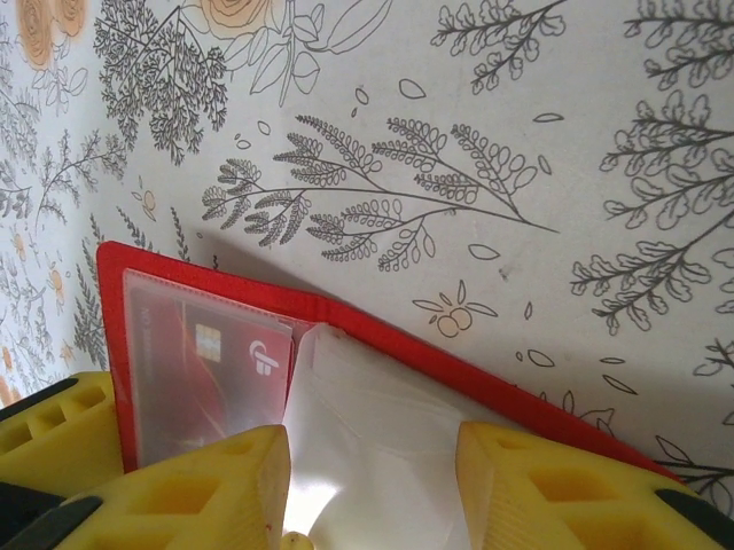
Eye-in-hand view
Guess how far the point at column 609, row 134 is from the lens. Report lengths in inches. Approx. 2.9 in.
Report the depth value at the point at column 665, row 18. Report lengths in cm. Approx. 6.6 cm.
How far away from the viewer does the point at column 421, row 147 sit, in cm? Approx. 9.4 cm.
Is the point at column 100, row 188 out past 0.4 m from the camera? No.
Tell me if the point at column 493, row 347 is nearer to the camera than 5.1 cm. No.
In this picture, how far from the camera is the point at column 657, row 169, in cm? Approx. 7.0 cm.
